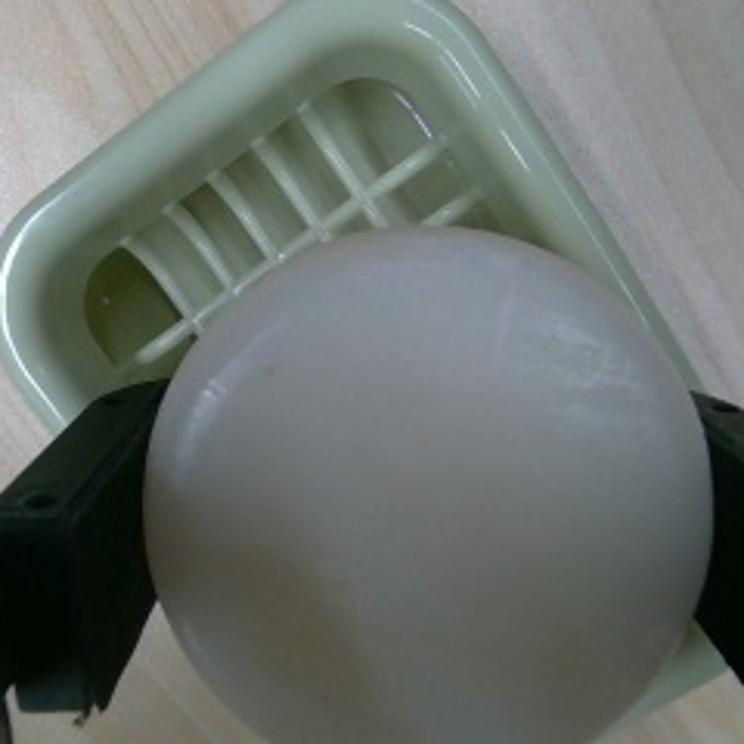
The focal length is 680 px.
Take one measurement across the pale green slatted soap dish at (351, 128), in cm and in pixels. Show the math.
Real size ≈ 8.0 cm
Edges: (10, 227), (579, 185)
Apparent size = √((579 - 10)² + (227 - 185)²) = 571 px
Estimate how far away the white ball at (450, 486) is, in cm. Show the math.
Real size ≈ 6.4 cm
Edges: (147, 486), (708, 486)
Apparent size = 708 - 147 = 561 px
Depth = focal length · real size / apparent size = 680 · 6.4 / 561 = 7.8 cm
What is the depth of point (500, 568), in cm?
7.3
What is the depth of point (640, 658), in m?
0.077
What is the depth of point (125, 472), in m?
0.077
